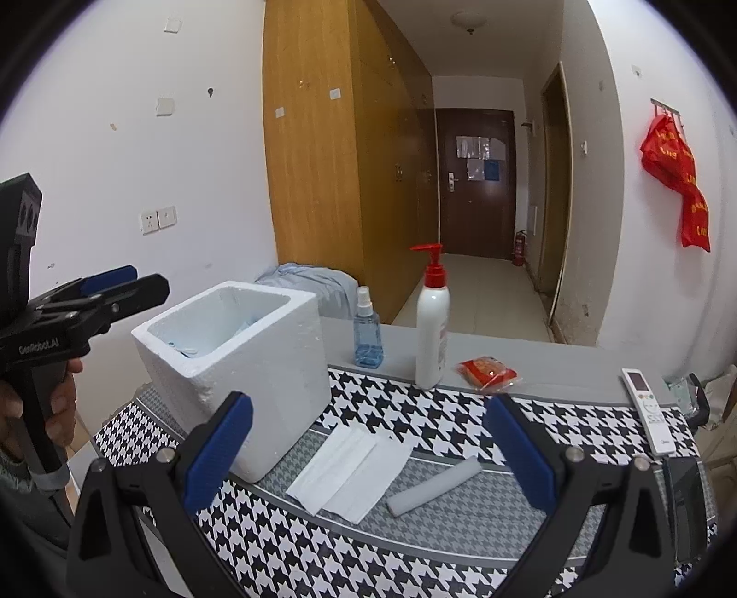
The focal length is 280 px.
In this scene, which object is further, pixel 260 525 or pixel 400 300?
pixel 400 300

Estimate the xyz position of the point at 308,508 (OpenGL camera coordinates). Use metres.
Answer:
(-0.059, -0.191, -0.224)

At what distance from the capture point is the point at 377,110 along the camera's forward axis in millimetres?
1365

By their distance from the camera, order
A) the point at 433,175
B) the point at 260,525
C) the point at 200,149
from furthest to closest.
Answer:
1. the point at 433,175
2. the point at 200,149
3. the point at 260,525

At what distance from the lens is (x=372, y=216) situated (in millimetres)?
1524

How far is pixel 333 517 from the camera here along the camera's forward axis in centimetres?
22.1

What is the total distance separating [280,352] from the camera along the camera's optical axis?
10.55 inches

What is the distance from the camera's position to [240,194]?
1.30 meters

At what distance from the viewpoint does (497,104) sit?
2.57 meters

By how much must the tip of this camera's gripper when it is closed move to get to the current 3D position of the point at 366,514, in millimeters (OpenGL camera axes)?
(-3, -159, -94)

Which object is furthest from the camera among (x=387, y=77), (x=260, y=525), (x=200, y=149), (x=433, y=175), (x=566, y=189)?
(x=433, y=175)

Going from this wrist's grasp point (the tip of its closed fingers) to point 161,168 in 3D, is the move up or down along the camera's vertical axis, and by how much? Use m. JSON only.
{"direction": "up", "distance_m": 0.652}

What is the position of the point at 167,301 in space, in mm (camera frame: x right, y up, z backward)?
(-883, 53, -1013)

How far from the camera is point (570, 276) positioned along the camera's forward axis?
1528 millimetres

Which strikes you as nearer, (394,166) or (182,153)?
(182,153)

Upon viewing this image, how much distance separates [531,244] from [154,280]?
11.260ft

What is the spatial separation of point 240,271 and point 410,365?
1.27 meters

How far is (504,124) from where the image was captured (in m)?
2.67

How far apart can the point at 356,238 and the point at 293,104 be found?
86.9 centimetres

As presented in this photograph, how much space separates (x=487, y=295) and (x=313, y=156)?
192.4 cm

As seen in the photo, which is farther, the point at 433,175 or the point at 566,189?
the point at 433,175

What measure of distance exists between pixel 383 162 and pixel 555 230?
1.74 m

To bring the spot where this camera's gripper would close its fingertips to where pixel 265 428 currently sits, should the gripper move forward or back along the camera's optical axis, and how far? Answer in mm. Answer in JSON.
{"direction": "forward", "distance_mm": 128}

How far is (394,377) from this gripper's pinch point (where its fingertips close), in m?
0.30

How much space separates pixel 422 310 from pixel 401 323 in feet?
5.79

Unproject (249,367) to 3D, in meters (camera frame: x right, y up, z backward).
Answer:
(-0.106, -0.049, -0.232)

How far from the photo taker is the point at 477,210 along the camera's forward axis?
3335mm
